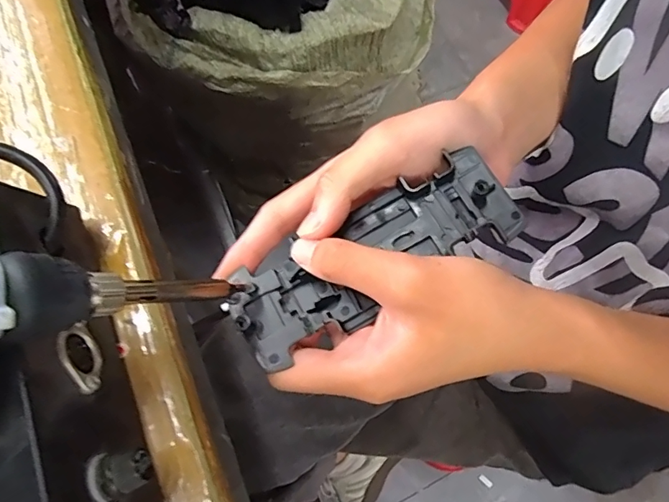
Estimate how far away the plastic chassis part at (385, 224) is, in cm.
19.7
